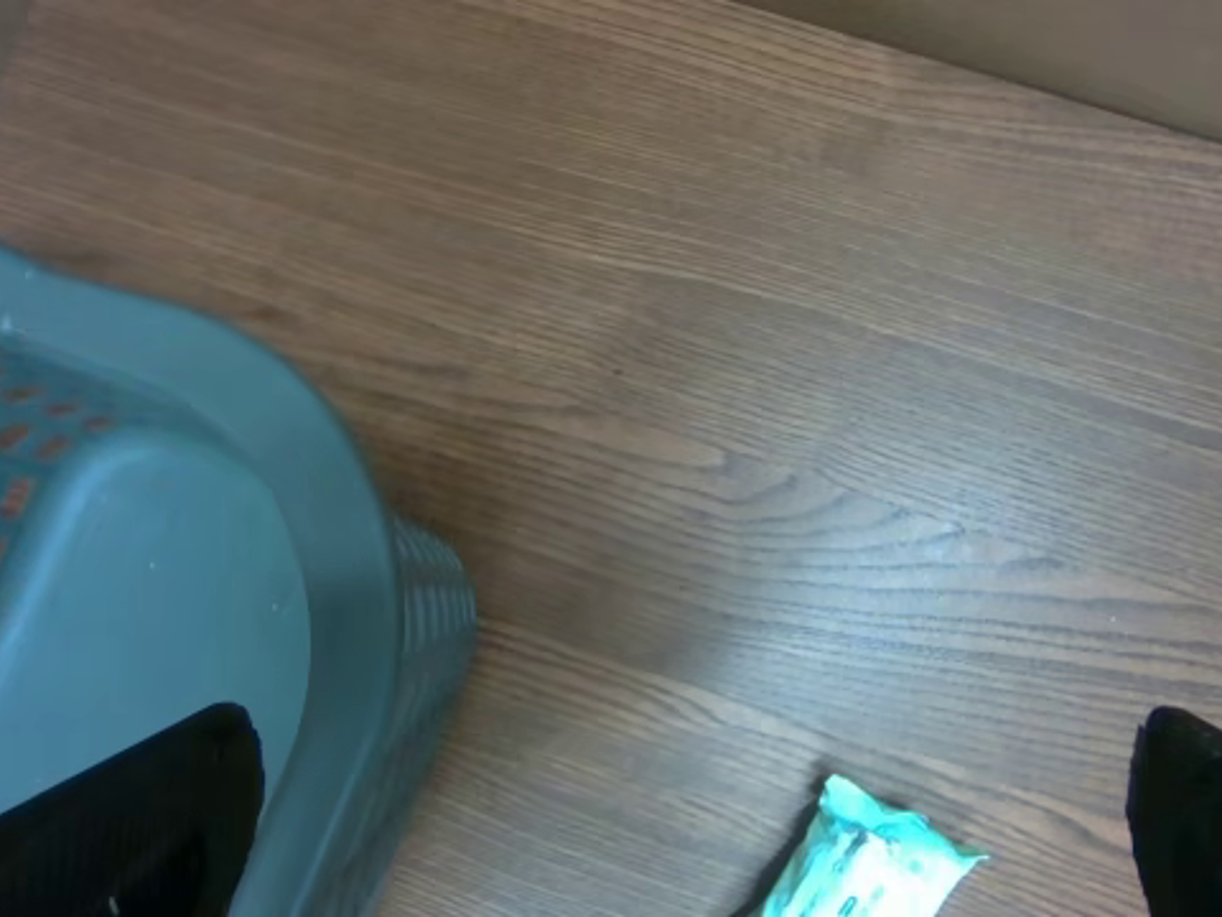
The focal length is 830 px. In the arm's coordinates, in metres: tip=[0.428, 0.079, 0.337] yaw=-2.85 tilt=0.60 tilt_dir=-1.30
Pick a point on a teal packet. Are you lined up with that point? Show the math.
Teal packet: pixel (874, 867)
Spot straight below the gripper: (670, 621)
Offset right in the image ≈ 0.097 m
Offset up in the image ≈ -0.112 m
Image right, in the arm's axes = (cos(yaw), sin(yaw)) = (cos(-2.85), sin(-2.85)) = (-0.958, -0.287)
Image up, in the arm's axes = (-sin(yaw), cos(yaw)) = (0.287, -0.958)
Move = offset right * image right + offset up * image up = 0.097 * (-0.958, -0.287) + (-0.112) * (0.287, -0.958) = (-0.125, 0.079) m
Goal = tip + move = (0.428, 0.079) + (-0.125, 0.079) = (0.303, 0.158) m
Length of the move = sqrt((-0.125)^2 + 0.079^2) = 0.148 m
Lined up (within 0.02 m)? 0.148 >= 0.02, so no
